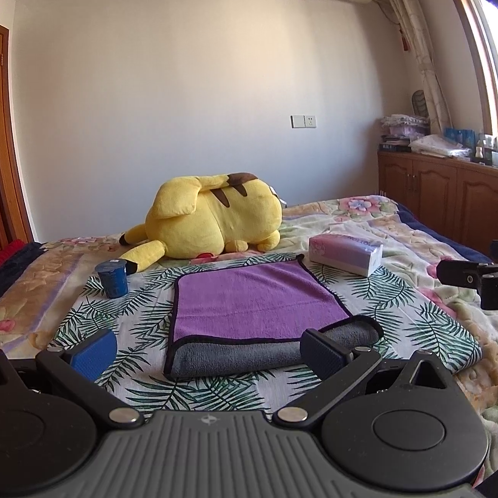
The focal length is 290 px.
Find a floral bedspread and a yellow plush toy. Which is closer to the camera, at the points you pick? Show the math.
Floral bedspread: pixel (25, 318), depth ≈ 49.7 cm
Yellow plush toy: pixel (195, 215), depth ≈ 72.1 cm
Depths: 49.7 < 72.1
Closer: floral bedspread
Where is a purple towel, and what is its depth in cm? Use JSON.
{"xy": [236, 320], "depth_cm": 43.4}
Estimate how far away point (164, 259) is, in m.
0.739
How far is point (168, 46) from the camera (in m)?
1.328
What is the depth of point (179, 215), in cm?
70.1
